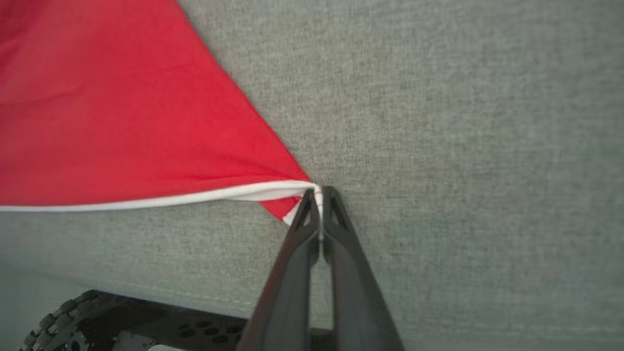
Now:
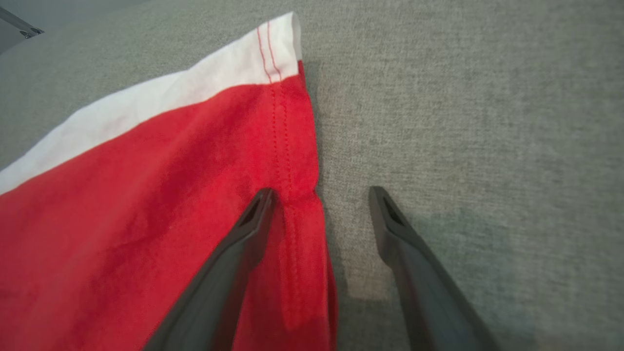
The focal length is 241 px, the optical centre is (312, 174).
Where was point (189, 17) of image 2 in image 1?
out of view
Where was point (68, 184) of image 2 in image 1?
out of view
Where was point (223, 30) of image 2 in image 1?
out of view
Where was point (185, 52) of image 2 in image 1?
out of view
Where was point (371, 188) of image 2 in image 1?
moved
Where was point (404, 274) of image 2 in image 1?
on the gripper
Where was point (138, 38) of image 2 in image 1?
out of view
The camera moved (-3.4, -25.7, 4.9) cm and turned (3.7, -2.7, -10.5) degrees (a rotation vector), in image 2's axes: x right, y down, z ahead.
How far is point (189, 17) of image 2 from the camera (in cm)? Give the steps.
In image 1: out of view, so can't triangulate
Depth by eye ≈ 15.1 cm
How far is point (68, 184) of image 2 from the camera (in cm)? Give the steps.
In image 1: out of view, so can't triangulate
Depth by eye ≈ 13.5 cm
